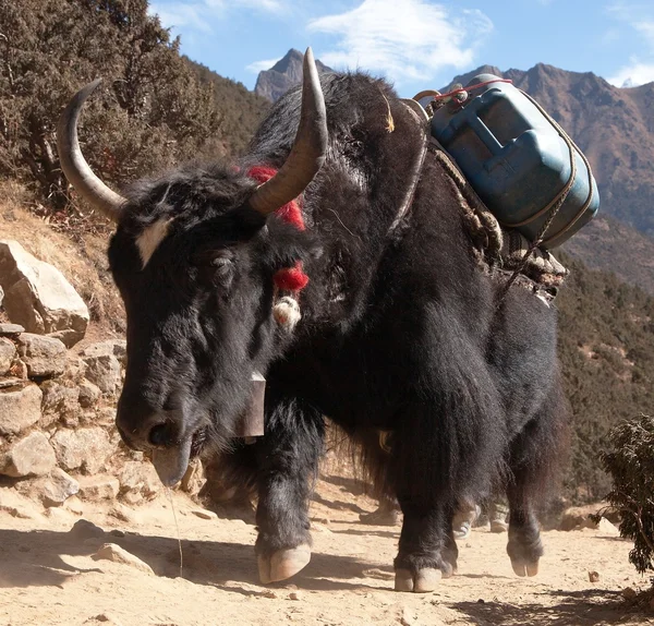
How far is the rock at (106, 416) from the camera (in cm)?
498.4
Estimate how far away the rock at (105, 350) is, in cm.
530.9
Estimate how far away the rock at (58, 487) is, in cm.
446.9
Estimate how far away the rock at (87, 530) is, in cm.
393.9
